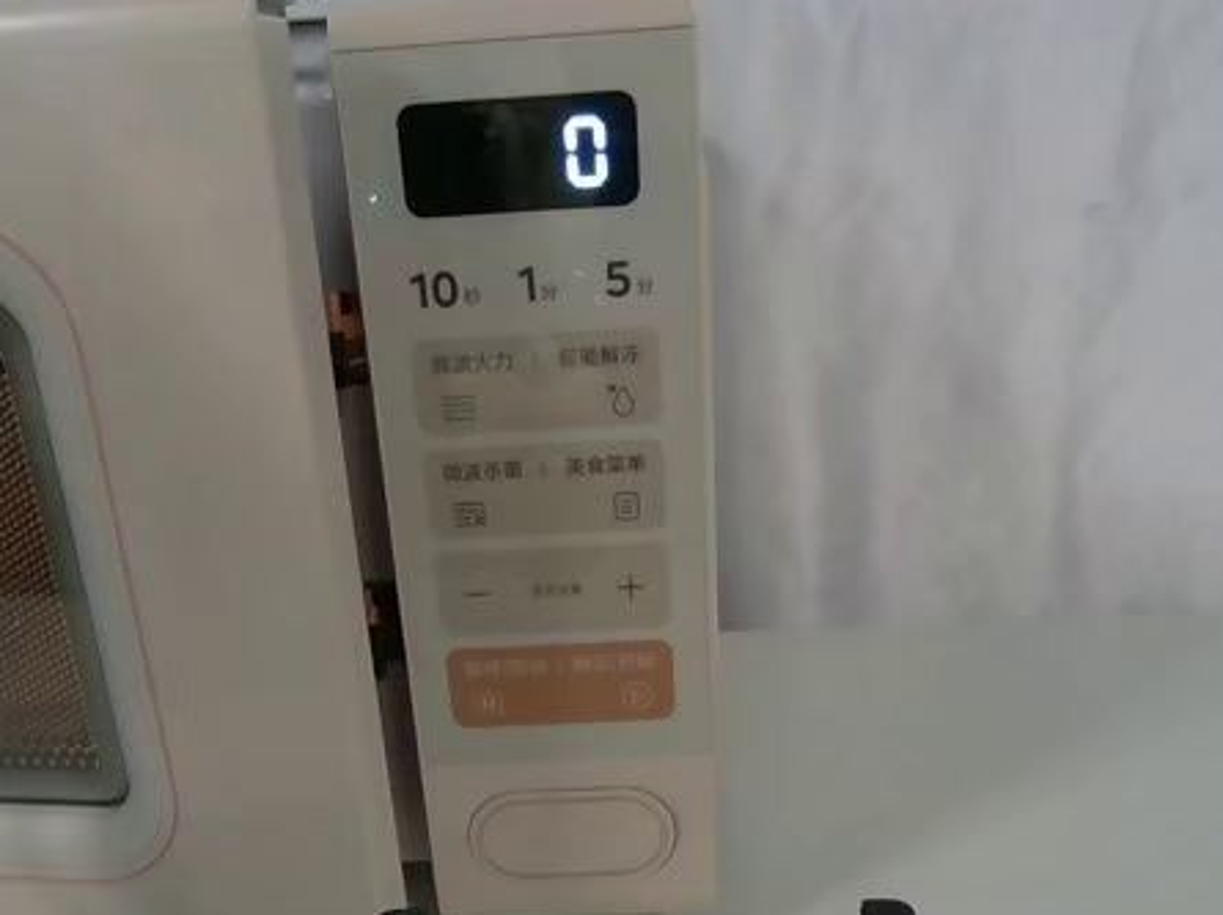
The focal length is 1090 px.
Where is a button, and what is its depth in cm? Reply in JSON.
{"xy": [578, 828], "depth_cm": 30.0}
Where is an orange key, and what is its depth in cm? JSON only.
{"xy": [564, 691], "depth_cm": 28.5}
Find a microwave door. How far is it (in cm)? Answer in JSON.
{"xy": [185, 325], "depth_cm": 21.9}
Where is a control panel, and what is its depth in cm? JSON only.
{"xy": [537, 465], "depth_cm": 26.4}
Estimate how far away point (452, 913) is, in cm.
31.2
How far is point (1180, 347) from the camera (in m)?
0.559
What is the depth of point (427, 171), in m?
0.241
